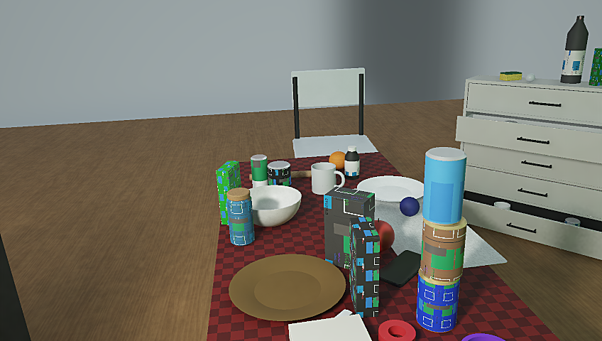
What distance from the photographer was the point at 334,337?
0.807 m

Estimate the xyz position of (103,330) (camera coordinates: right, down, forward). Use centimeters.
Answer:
(-79.1, 64.1, 183.3)

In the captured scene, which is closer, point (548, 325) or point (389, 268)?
point (389, 268)

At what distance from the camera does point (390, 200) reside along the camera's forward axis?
1.415m

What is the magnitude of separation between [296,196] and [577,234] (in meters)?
1.591

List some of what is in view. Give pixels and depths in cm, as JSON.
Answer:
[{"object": "box", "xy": [338, 221], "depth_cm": 104.1}, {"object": "phone", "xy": [401, 268], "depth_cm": 104.6}, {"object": "bottle", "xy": [351, 163], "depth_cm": 159.7}, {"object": "can", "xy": [279, 173], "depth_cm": 144.1}]

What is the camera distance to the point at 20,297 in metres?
2.076

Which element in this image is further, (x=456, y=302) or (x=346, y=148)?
(x=346, y=148)

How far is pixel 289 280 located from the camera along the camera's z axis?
3.374 ft

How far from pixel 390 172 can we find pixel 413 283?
2.351ft

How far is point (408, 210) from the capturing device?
129.1cm

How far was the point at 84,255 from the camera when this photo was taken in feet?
7.934

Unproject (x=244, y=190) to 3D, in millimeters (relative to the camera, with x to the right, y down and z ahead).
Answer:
(-145, 50, 1179)

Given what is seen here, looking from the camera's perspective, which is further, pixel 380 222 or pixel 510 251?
pixel 510 251

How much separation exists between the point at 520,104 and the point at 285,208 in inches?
64.37

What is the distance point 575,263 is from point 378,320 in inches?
67.57

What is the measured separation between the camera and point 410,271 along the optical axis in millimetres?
1036

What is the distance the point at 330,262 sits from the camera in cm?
109.1
